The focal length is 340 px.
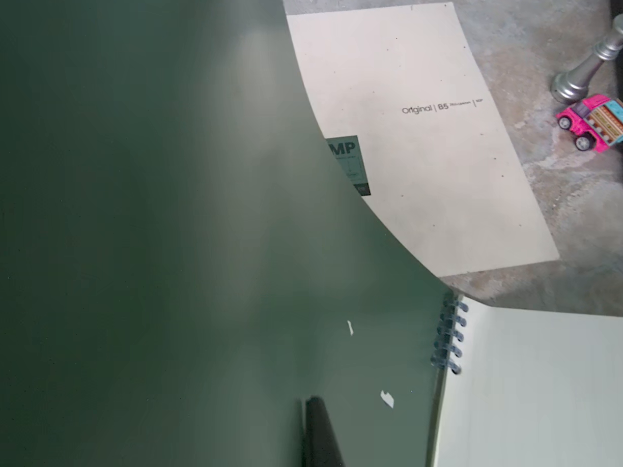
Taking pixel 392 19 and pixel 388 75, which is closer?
pixel 388 75

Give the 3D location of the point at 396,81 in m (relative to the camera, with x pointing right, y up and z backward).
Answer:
(0.080, 0.136, -0.320)

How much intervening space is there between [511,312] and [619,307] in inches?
3.38

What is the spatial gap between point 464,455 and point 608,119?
10.49 inches

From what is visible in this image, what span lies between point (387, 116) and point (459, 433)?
231 mm

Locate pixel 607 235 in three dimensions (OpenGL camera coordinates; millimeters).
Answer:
(236, -1, -279)

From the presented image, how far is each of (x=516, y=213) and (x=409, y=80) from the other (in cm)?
14.7

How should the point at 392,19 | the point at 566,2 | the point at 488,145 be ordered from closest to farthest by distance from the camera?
the point at 488,145 → the point at 392,19 → the point at 566,2

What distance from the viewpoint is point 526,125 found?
0.313 metres

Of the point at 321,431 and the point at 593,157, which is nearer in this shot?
the point at 321,431

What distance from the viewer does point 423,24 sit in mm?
348

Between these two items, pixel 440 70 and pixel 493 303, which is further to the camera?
pixel 440 70

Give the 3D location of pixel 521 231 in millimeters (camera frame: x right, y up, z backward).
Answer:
(165, 2, -274)

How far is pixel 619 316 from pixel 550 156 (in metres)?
0.128

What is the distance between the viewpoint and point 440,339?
23.9 cm

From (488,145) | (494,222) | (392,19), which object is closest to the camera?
(494,222)

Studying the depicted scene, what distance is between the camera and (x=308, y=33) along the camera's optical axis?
1.101ft

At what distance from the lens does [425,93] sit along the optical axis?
317mm

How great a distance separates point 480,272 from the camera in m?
0.263

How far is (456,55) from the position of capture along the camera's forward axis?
0.336m

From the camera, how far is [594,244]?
10.86 inches

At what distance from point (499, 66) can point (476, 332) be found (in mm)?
249

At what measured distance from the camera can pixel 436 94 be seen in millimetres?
317
